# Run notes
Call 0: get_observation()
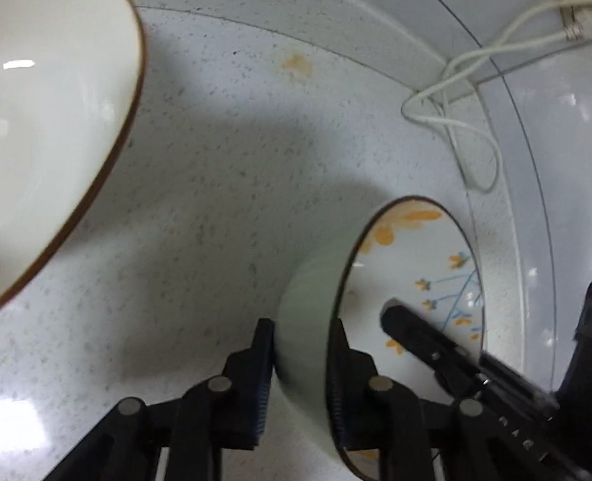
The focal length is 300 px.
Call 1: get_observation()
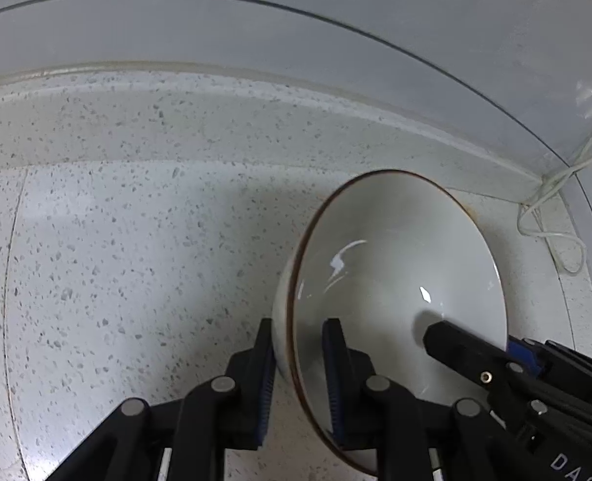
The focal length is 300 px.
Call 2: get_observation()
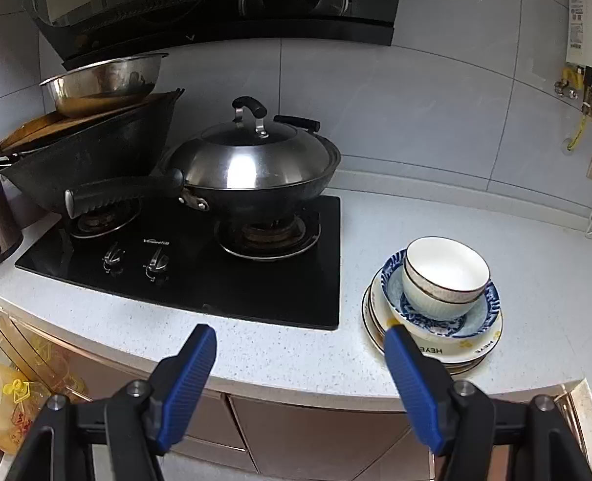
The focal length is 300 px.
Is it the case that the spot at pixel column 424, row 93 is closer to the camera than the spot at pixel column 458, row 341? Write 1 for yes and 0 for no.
0
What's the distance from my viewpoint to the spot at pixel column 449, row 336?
In camera coordinates, the spot at pixel column 449, row 336 has a depth of 0.298 meters.
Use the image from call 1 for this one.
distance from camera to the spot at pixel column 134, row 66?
The camera is separated from the spot at pixel column 134, row 66 by 0.110 meters.
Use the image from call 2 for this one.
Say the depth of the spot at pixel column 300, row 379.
Looking through the camera, the spot at pixel column 300, row 379 is about 0.347 meters away.
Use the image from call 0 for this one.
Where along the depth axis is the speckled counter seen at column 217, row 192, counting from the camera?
The distance between the lens and the speckled counter seen at column 217, row 192 is 0.148 meters.
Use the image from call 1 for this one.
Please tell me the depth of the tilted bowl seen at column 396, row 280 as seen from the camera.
Relative to the camera, the tilted bowl seen at column 396, row 280 sits at a depth of 0.166 meters.
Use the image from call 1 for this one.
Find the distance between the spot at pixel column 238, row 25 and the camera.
In camera coordinates, the spot at pixel column 238, row 25 has a depth of 0.109 meters.
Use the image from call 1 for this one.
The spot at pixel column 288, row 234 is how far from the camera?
The distance between the lens and the spot at pixel column 288, row 234 is 0.185 meters.
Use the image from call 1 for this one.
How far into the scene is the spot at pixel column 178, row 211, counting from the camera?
The spot at pixel column 178, row 211 appears at a camera distance of 0.163 meters.
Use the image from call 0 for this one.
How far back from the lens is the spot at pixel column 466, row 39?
The camera is separated from the spot at pixel column 466, row 39 by 0.213 meters.
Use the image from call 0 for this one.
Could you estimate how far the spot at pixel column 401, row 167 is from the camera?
The photo places the spot at pixel column 401, row 167 at a depth of 0.249 meters.
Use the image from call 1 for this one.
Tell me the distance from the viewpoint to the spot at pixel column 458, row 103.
Seen from the camera, the spot at pixel column 458, row 103 lies at a depth of 0.183 meters.
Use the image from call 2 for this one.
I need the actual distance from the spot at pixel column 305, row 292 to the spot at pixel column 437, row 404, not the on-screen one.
The actual distance between the spot at pixel column 305, row 292 and the spot at pixel column 437, row 404 is close to 0.403 meters.
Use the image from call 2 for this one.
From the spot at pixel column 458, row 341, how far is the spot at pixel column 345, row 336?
The distance separating the spot at pixel column 458, row 341 and the spot at pixel column 345, row 336 is roughly 0.158 meters.
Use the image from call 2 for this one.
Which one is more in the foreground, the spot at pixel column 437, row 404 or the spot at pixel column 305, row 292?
Of the spot at pixel column 437, row 404 and the spot at pixel column 305, row 292, the camera is closer to the spot at pixel column 437, row 404.
